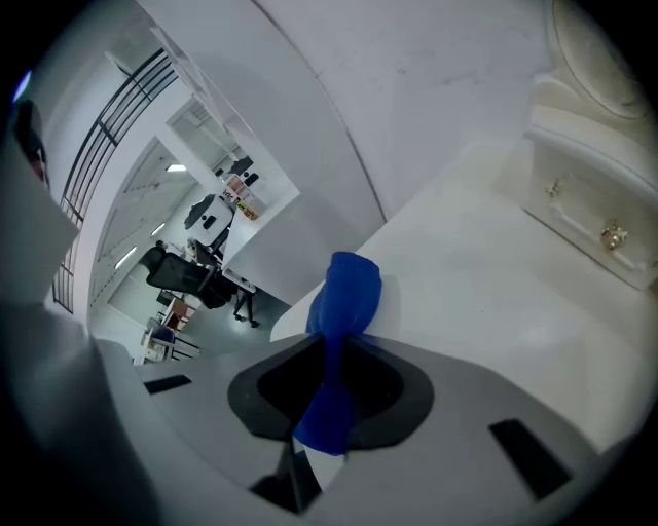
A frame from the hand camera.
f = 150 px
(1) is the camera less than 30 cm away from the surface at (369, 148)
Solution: No.
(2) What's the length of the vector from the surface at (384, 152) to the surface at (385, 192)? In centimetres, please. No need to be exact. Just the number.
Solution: 17
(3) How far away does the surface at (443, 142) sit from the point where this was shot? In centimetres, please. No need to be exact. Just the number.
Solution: 23
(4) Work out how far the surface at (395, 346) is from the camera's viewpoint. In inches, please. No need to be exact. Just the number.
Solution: 3
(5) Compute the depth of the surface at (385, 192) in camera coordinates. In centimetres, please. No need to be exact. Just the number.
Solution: 54
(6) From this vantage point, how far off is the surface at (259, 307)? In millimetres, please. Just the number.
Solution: 1514
